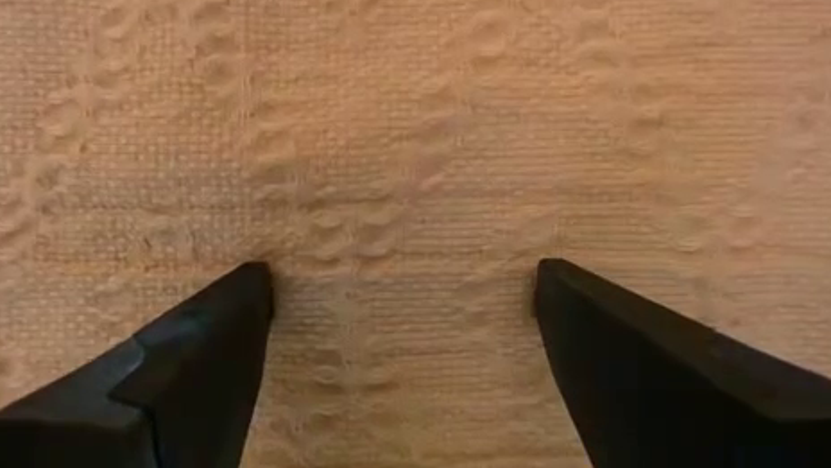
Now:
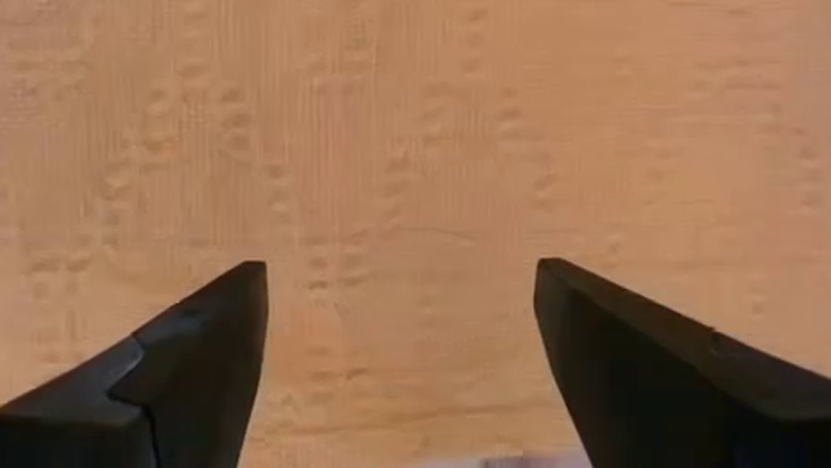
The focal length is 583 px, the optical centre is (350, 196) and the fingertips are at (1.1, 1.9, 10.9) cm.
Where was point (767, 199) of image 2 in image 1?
out of view
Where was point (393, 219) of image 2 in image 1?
[429, 174]
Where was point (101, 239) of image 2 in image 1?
[31, 204]
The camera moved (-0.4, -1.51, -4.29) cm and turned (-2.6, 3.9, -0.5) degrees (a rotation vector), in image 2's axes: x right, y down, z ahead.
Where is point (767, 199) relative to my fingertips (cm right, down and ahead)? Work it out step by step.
Match in image 1: out of view, so can't triangulate
Estimated depth ≈ 16.5 cm
Right of the camera = (x - centre x) × depth / focal length = (767 - 350) × 16.5 / 583 = 11.8 cm
Down from the camera = (y - centre y) × depth / focal length = (199 - 196) × 16.5 / 583 = 0.1 cm
Offset = (right, down, depth) - fingertips = (11.8, 0.1, 16.5) - (1.1, 1.9, 10.9) = (10.7, -1.8, 5.6) cm
Between the fingers? no
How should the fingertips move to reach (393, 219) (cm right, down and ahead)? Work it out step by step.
Match in image 1: (429, 174)
Lens distortion: small
Without the rotation = (429, 174) rotated by (2.6, -3.9, 0.5) degrees = (389, 148)
Shift in y = 148 - 219 = -71 px
Pixels from centre = 148 - 196 = -48 px
Depth = (focal length × move down - pixels from centre × move ahead) / shift = (583 × (-1.51) - (-48) × (-4.29)) / (-71) = (-880.33 - 205.92) / (-71) = -1086.25 / (-71) = 15.3 cm
Right of the camera = (x - centre x) × depth / focal length = (393 - 350) × 15.3 / 583 = 1.1 cm
Down from the camera = (y - centre y) × depth / focal length = (219 - 196) × 15.3 / 583 = 0.6 cm
Offset = (right, down, depth) - fingertips = (1.1, 0.6, 15.3) - (1.1, 1.9, 10.9) = (0.0, -1.3, 4.4) cm
Between the fingers? no
